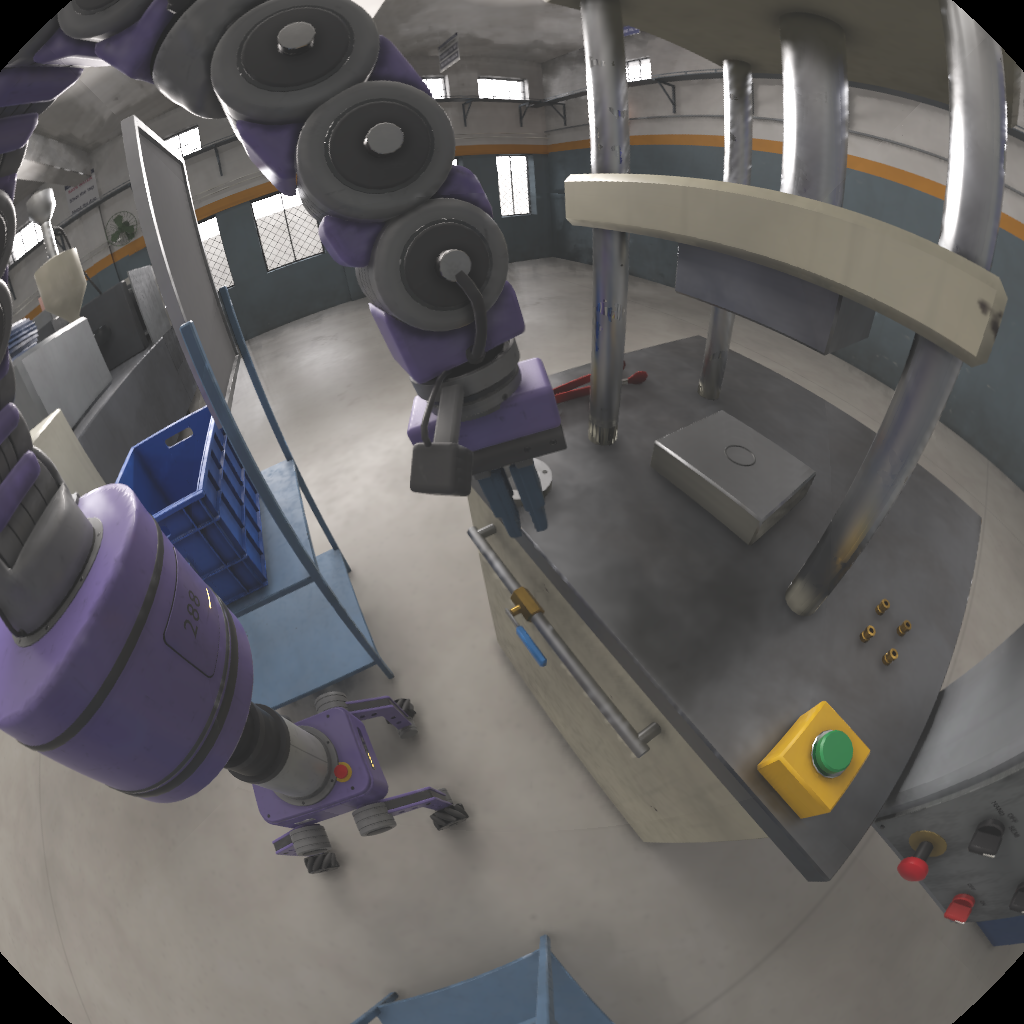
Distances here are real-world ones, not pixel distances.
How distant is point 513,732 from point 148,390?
3388 millimetres

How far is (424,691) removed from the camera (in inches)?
48.54

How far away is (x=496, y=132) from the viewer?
4437mm

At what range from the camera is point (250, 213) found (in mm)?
3614

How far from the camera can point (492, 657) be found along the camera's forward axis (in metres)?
1.313

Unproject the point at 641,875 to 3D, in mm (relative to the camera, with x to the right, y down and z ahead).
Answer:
(356, 998, 761)

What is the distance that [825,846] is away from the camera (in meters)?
0.205

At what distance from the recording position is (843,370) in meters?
2.871

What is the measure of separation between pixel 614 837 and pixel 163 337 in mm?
4745

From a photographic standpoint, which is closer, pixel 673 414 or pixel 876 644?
pixel 876 644

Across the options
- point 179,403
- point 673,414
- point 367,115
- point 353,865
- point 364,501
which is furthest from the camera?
point 179,403

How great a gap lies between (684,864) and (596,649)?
0.879 metres

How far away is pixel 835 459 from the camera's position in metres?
0.588

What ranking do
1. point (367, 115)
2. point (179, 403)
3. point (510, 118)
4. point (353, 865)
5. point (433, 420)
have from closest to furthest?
1. point (367, 115)
2. point (433, 420)
3. point (353, 865)
4. point (179, 403)
5. point (510, 118)

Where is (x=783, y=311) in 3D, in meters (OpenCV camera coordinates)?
(0.263, -0.194, 0.299)

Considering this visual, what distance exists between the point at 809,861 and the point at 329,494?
2.208m

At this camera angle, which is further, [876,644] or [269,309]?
[269,309]

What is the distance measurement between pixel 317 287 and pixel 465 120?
3472 millimetres

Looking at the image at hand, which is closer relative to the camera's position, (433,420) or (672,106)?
(433,420)

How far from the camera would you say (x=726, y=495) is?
1.563 feet

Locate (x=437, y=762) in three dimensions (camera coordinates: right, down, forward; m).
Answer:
(-0.226, 0.759, 1.059)

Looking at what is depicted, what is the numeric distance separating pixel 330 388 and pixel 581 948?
140.24 inches

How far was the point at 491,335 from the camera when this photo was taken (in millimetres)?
209
